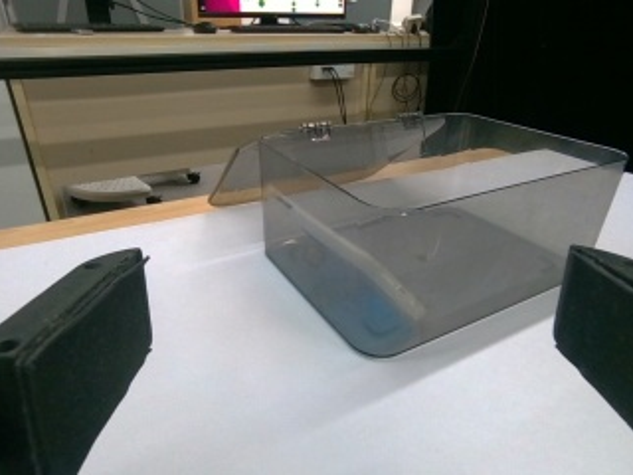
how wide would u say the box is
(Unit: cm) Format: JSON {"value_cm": 25.2}
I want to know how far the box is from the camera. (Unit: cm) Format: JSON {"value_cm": 21.7}
